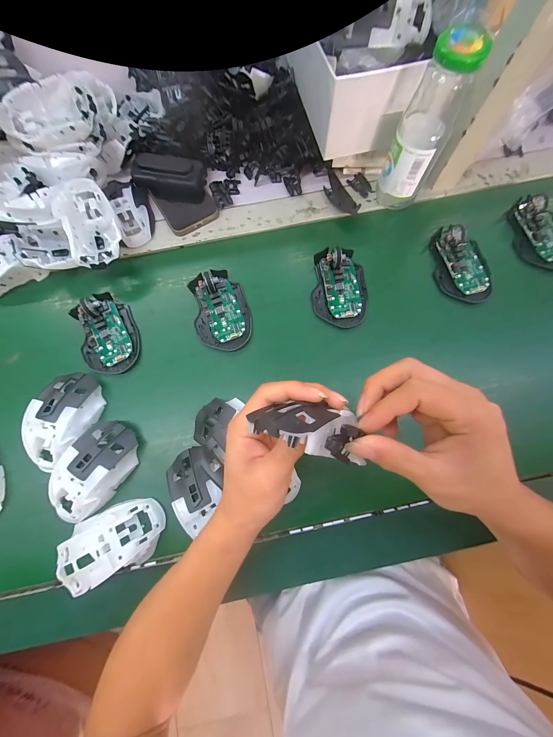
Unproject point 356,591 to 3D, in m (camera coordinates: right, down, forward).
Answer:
(0.102, 0.283, 0.335)

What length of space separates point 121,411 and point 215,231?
0.285 metres

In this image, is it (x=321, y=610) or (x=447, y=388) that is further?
(x=321, y=610)

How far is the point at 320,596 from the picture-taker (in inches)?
13.38

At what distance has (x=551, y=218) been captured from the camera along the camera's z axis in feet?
1.227

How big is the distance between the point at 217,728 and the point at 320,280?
4.626 feet

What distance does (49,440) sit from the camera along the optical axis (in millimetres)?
300

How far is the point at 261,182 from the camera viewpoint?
411 mm

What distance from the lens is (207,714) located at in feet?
2.846

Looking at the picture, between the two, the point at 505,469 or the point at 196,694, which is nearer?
the point at 505,469

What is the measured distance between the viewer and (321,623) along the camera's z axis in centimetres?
31.8

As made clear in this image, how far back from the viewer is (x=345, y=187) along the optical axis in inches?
15.92

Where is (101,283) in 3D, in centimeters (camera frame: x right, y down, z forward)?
(-26.7, -13.0, 40.3)

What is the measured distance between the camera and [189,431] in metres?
0.326

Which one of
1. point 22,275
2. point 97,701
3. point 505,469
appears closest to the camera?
point 505,469

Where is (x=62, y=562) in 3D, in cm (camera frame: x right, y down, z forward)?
(-22.7, 20.6, 28.0)

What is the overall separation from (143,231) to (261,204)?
18.0 centimetres

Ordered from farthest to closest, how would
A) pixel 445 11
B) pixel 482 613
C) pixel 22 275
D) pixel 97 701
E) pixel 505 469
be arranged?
1. pixel 482 613
2. pixel 22 275
3. pixel 445 11
4. pixel 97 701
5. pixel 505 469

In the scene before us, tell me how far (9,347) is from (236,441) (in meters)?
0.373

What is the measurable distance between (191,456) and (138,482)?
0.264 ft

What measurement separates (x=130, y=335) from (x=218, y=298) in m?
0.127

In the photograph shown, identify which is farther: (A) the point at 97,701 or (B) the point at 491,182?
(B) the point at 491,182

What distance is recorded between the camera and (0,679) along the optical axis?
67.2cm
